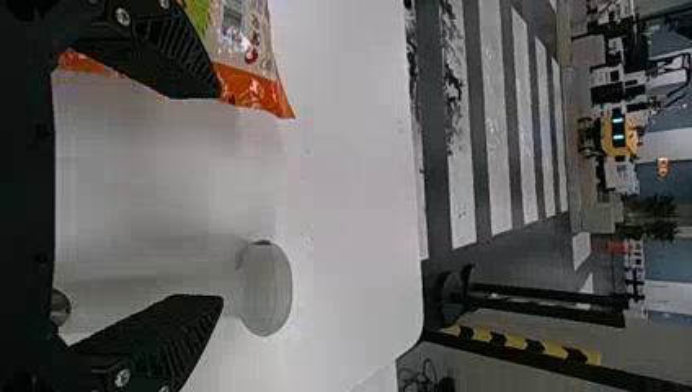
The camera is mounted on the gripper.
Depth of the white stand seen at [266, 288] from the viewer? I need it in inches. About 9.3 in
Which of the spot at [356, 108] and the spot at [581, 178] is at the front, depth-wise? The spot at [356, 108]
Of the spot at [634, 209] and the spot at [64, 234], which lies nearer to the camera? The spot at [64, 234]
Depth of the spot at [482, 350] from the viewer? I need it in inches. About 50.0 in
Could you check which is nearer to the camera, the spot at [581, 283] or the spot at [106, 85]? The spot at [106, 85]
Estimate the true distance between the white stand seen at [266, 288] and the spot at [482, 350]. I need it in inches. About 49.7 in
